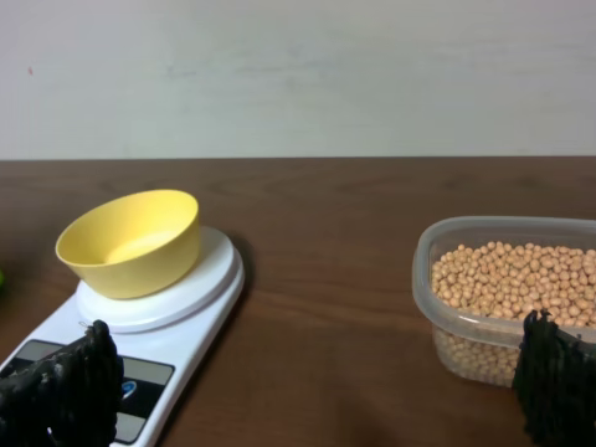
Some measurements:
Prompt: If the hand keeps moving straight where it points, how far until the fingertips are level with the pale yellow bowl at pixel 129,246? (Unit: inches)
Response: 10.4

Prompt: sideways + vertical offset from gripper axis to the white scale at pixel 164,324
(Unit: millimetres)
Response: left by 114, down by 128

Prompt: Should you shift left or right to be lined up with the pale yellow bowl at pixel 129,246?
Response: left

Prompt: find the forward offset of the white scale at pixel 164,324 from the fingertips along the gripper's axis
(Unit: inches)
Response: 6.9

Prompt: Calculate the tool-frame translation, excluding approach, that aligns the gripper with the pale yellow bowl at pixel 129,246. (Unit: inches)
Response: left by 6.9, down by 4.3

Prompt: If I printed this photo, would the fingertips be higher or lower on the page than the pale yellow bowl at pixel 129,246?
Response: lower

